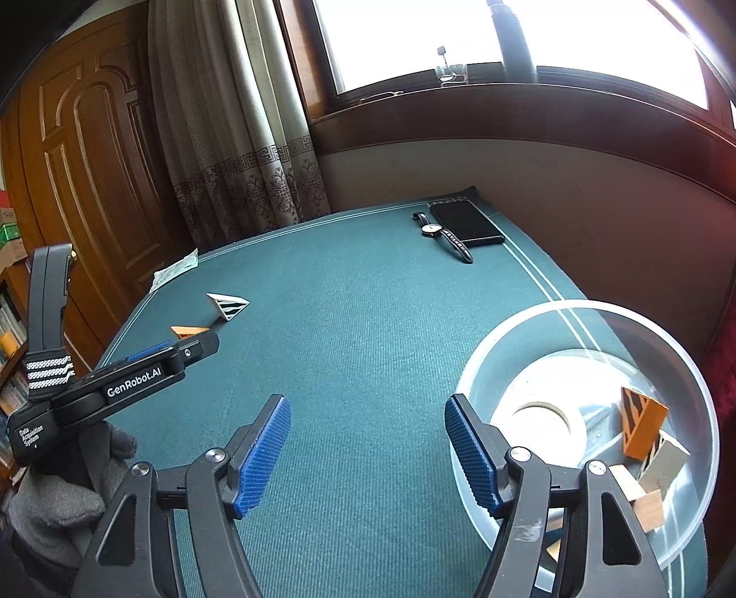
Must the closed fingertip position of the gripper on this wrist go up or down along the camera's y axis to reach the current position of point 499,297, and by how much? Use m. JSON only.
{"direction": "up", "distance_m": 0.064}

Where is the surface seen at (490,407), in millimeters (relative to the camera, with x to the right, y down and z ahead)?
(85, 60, 182)

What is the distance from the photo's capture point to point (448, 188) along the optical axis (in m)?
0.556

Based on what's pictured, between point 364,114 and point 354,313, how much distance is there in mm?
542

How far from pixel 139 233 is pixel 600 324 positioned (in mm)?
1383

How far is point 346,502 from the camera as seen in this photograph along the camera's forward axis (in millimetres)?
160

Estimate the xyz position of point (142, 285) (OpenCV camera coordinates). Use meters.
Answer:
(-0.960, -0.162, 0.905)

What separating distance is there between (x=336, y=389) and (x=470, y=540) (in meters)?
0.159

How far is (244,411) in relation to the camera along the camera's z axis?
0.766ft

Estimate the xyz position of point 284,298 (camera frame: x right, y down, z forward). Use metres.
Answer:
(-0.112, -0.033, 0.362)

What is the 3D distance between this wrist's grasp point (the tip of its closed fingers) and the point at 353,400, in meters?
0.098

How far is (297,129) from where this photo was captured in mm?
635

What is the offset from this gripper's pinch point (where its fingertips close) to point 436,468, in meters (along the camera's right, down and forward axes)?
(0.043, 0.059, 0.037)

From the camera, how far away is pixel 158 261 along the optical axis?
36.91 inches

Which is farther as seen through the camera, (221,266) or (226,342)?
(221,266)

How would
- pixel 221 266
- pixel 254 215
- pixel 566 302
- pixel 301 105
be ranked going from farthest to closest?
pixel 254 215 → pixel 301 105 → pixel 221 266 → pixel 566 302

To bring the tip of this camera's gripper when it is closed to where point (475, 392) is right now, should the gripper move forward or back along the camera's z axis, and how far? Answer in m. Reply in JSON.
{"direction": "forward", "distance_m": 0.044}

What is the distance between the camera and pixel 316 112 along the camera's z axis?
0.642 m

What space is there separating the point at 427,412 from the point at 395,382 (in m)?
0.039

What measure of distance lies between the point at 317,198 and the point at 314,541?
819 mm

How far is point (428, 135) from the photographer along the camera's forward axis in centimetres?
49.6

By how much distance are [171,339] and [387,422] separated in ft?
1.161

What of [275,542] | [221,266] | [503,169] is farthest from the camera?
[221,266]

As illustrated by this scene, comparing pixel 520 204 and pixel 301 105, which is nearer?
pixel 520 204

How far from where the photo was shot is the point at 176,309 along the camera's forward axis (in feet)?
1.393

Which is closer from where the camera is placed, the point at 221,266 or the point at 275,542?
the point at 275,542

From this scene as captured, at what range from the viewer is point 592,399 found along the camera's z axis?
165 millimetres
